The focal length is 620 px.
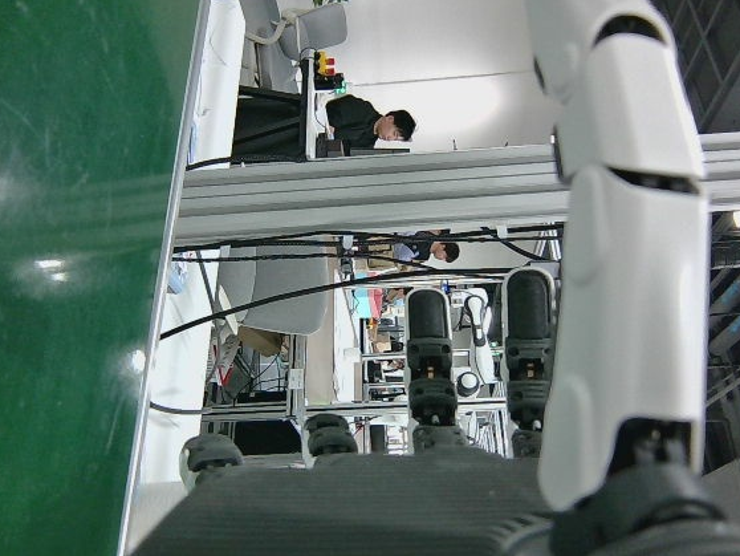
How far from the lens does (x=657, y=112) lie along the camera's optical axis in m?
0.078

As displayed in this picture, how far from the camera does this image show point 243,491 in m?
0.091

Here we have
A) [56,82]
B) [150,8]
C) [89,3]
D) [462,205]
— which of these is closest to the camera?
[56,82]

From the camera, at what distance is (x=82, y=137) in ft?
0.842

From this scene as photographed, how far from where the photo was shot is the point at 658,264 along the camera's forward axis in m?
0.072

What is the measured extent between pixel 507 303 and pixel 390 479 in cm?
15.6

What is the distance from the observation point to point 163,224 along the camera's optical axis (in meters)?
0.346

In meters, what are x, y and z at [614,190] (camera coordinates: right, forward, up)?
(0.030, 0.076, 0.011)

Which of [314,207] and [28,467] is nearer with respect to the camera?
[28,467]

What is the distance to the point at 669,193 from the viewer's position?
7.4 centimetres

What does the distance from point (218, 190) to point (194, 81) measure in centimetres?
10.5

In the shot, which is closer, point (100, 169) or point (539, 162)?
point (100, 169)

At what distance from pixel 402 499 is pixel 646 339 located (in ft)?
0.133

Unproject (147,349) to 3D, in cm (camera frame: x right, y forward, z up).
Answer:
(-11.4, 31.5, -3.7)

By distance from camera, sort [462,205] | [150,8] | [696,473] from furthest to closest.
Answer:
[462,205] > [150,8] > [696,473]

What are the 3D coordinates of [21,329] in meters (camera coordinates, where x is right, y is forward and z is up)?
(-0.118, 0.210, -0.018)

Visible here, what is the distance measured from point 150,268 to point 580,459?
0.945ft

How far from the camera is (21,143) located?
21.4 cm

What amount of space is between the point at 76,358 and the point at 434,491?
19.9cm

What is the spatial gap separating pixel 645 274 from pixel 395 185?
1.399 ft

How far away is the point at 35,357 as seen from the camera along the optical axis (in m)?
0.217

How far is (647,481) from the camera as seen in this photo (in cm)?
6.8

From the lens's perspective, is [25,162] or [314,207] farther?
[314,207]
